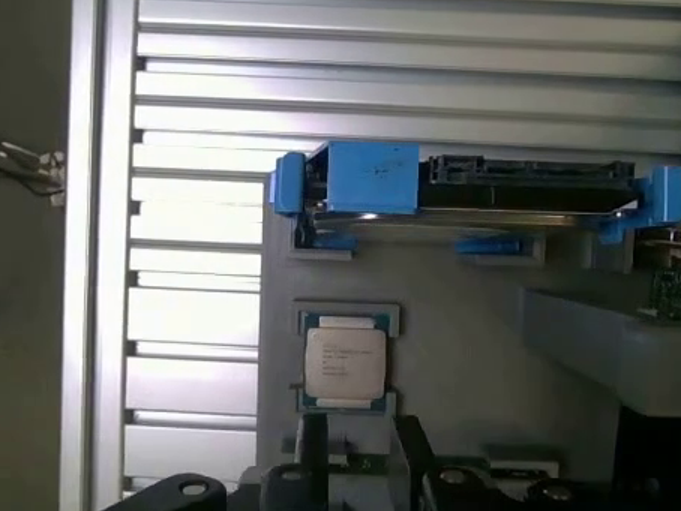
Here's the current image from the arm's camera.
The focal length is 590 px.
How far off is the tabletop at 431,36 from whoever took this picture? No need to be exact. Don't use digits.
Thirty-three centimetres
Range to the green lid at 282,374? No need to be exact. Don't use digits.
Green lid not found
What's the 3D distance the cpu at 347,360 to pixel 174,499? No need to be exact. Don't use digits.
Twenty-two centimetres
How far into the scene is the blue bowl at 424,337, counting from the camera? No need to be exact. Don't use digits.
Not found
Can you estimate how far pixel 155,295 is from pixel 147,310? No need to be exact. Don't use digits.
One centimetre
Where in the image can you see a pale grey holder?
446,309
